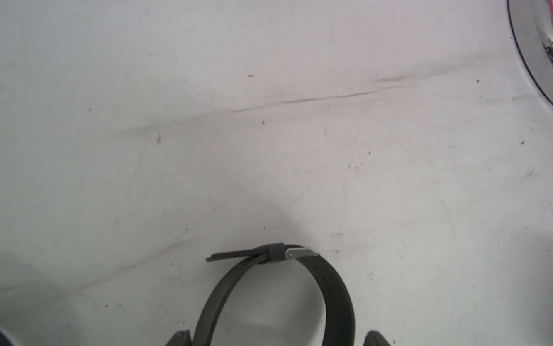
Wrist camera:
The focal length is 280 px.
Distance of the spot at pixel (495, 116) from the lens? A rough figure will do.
20 centimetres
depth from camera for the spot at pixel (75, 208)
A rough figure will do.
10 centimetres
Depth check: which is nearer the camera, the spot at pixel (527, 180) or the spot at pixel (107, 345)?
the spot at pixel (107, 345)
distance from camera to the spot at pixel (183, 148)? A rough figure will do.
12 centimetres
